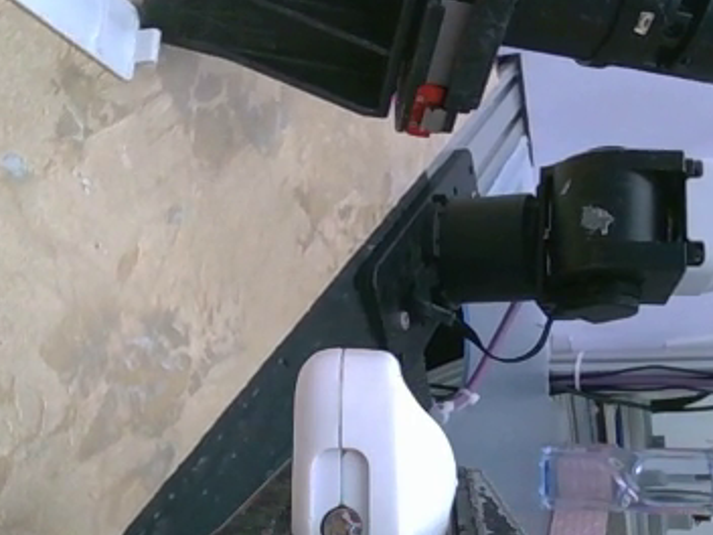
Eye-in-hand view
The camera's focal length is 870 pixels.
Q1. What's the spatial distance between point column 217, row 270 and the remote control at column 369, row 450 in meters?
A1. 0.211

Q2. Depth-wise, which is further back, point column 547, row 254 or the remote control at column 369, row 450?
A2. point column 547, row 254

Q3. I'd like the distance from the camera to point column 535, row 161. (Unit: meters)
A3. 0.793

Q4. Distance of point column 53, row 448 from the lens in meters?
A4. 0.238

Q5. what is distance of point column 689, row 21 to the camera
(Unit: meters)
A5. 0.248

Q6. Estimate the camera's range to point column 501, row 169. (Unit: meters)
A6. 0.699

